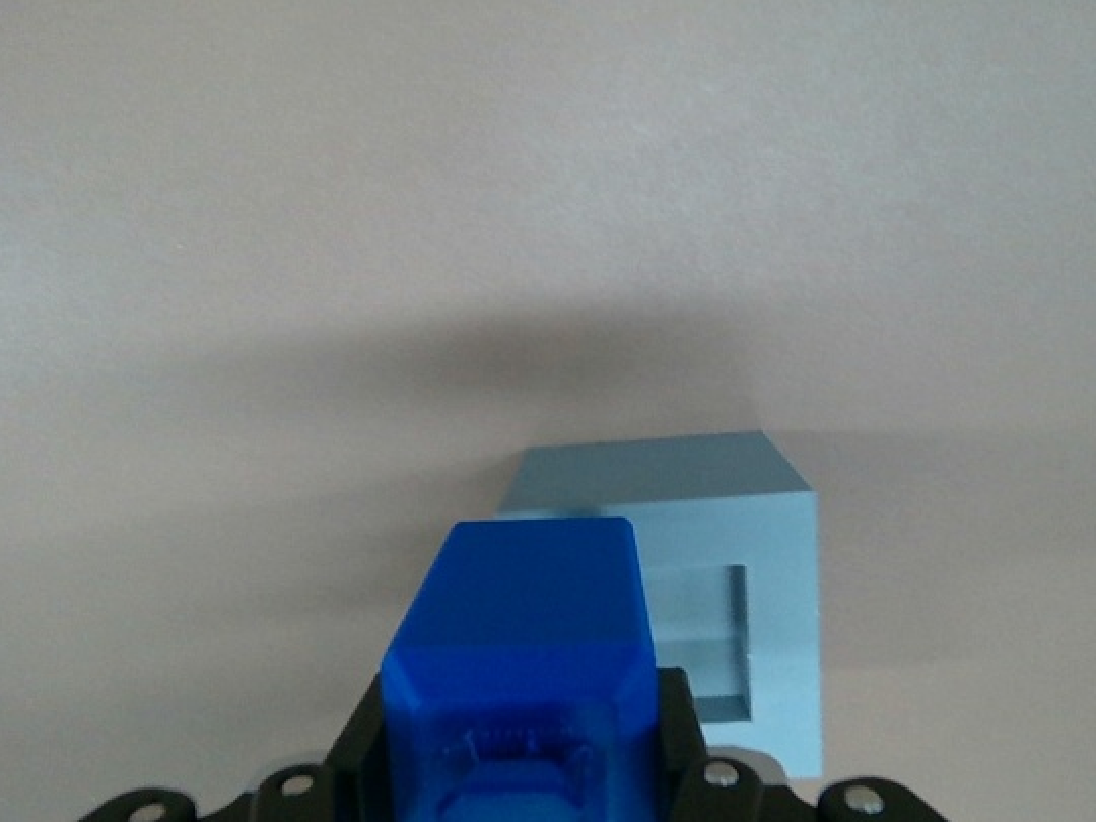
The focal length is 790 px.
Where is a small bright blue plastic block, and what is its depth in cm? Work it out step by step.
Pixel: (520, 670)
Opposite edges: (385, 716), (657, 709)
Apparent size = sqrt((657 - 385)^2 + (716 - 709)^2) = 272 px
Physical size ≈ 4.5 cm
Depth = focal length * physical size / apparent size = 790 * 4.5 / 272 = 13.1 cm
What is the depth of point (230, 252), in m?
0.289
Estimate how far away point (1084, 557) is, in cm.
30.3
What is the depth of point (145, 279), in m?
0.292
